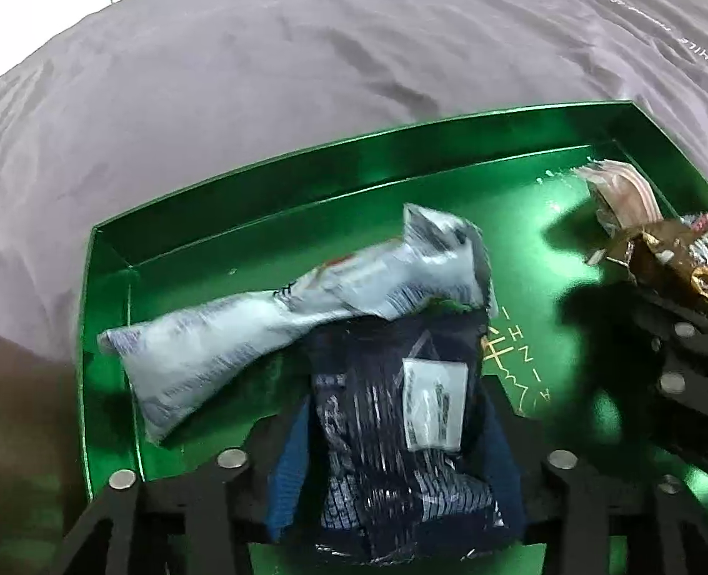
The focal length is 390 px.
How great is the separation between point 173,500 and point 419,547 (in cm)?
6.3

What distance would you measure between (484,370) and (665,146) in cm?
16.9

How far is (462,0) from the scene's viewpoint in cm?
29.2

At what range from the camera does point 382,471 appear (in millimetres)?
92

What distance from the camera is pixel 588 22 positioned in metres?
0.28

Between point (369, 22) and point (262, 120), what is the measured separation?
5.83 inches

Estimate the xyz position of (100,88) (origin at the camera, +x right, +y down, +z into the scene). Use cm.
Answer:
(-23.3, -17.5, 25.7)

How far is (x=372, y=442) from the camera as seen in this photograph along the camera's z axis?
0.313 feet

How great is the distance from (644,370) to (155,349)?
180mm

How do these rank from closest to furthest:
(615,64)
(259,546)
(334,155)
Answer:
(259,546) → (334,155) → (615,64)

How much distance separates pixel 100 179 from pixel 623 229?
273mm

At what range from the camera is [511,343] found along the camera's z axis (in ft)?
0.43

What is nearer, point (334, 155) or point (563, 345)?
point (563, 345)

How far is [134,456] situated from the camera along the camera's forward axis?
118mm

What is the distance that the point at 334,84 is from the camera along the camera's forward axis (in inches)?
8.16

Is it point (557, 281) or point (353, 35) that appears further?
point (353, 35)

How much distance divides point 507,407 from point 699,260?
3.62 inches

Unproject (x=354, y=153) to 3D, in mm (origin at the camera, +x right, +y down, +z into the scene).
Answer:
(0, -58, 160)

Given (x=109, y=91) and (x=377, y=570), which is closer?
(x=377, y=570)

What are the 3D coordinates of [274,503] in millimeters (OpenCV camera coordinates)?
(-18, 46, 72)

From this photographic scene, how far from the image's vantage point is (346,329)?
0.374 ft

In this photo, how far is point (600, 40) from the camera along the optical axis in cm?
23.9

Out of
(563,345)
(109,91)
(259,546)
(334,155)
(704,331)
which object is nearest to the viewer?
(704,331)
